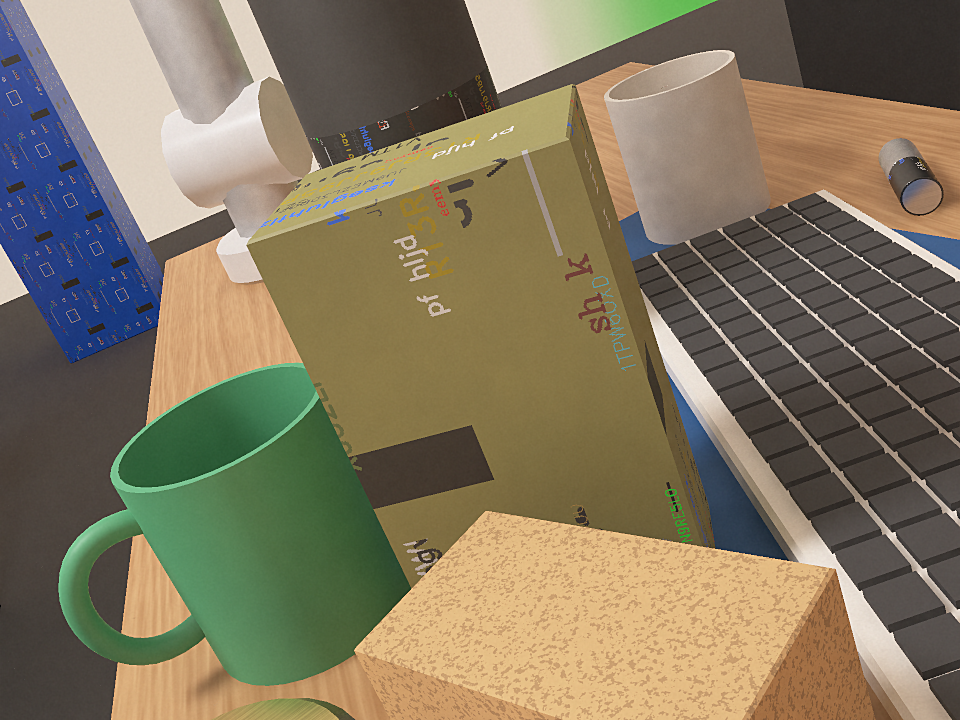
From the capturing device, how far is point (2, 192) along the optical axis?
10.328 feet

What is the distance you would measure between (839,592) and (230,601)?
0.219 m

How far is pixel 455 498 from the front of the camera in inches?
12.23

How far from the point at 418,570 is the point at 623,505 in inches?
2.74

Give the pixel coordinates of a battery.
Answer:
(910, 177)

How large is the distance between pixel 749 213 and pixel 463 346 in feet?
1.193

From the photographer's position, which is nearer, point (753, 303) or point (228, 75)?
point (753, 303)

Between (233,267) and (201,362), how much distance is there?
0.156 m

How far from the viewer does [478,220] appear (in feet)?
0.883

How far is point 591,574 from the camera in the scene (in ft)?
0.787

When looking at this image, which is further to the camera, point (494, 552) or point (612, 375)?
point (612, 375)

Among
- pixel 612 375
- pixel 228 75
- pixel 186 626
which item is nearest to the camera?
pixel 612 375

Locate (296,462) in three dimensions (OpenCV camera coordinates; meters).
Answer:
(-0.063, 0.035, 0.349)

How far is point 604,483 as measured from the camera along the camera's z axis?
0.302m

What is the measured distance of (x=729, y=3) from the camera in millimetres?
4865

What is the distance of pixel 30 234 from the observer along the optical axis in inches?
126.30

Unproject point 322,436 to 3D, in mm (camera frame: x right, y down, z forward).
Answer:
(-55, 27, 359)

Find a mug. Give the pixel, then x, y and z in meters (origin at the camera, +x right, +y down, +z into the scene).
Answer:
(688, 146), at (0.118, -0.121, 0.579)

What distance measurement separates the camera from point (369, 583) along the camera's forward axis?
1.228 ft
